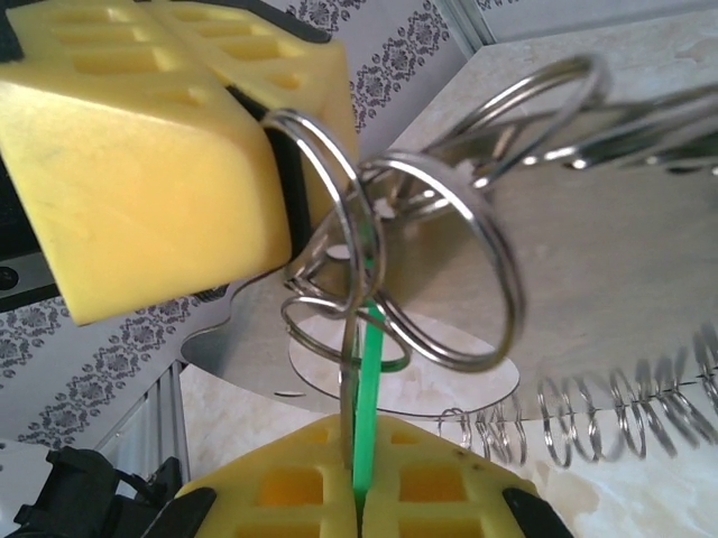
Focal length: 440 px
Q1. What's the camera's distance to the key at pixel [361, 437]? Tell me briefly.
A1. The key at pixel [361, 437] sits about 0.066 m away.

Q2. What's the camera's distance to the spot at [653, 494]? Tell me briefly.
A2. The spot at [653, 494] sits about 0.221 m away.

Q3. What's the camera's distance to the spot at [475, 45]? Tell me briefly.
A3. The spot at [475, 45] sits about 0.724 m away.

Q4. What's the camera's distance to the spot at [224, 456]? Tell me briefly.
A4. The spot at [224, 456] sits about 0.474 m away.

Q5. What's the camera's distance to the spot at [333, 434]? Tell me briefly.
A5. The spot at [333, 434] sits about 0.082 m away.

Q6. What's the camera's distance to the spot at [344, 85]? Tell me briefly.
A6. The spot at [344, 85] sits about 0.066 m away.

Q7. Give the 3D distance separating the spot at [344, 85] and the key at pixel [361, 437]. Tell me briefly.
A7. Roughly 0.053 m.

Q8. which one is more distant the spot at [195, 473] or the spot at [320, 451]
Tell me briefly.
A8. The farther one is the spot at [195, 473].

